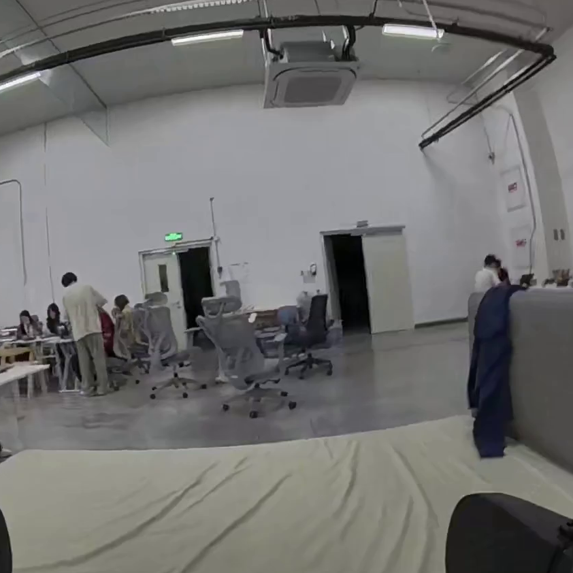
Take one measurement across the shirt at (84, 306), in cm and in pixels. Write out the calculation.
Real span ~ 72.1 cm
Endpoints: (78, 281), (91, 334)
Span in pixels = sqrt((91 - 78)**2 + (334 - 281)**2) = 55 px
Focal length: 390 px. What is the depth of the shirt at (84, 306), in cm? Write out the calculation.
Distance = focal length * real span / span in pixels = 390 * 72.1 / 55 = 511.3 cm
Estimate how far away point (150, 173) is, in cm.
737.6
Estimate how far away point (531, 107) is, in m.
5.558
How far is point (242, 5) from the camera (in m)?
4.448
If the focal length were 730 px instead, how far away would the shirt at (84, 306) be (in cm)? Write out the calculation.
Distance = focal length * real span / span in pixels = 730 * 72.1 / 55 = 957.0 cm
